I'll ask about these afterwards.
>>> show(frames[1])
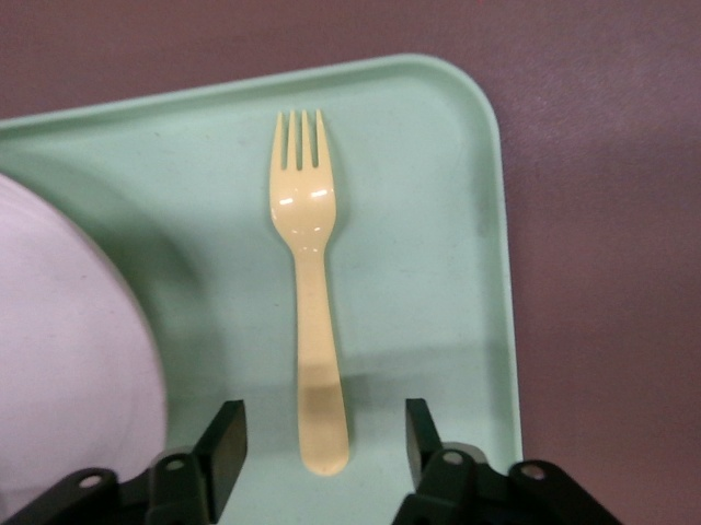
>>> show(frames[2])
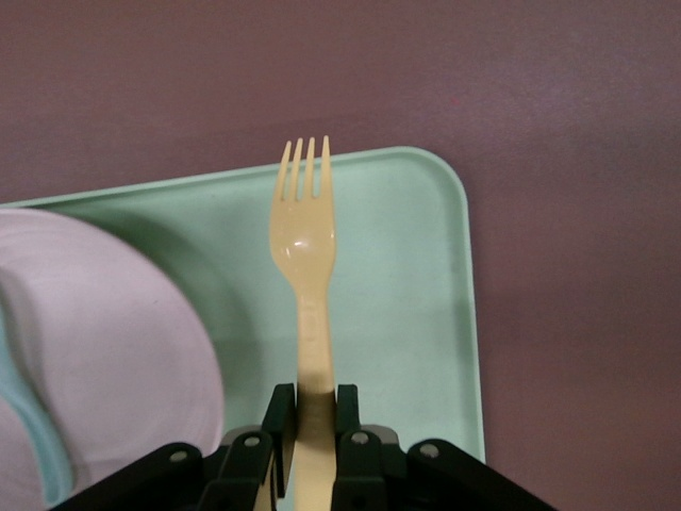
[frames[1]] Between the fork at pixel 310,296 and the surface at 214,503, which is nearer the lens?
the surface at 214,503
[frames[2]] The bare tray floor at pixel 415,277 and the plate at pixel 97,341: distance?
0.186 meters
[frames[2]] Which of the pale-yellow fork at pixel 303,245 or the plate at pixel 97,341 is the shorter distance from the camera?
the pale-yellow fork
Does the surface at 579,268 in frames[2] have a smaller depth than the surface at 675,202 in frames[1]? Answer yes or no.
no
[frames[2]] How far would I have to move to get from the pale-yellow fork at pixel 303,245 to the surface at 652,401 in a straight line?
0.237 meters
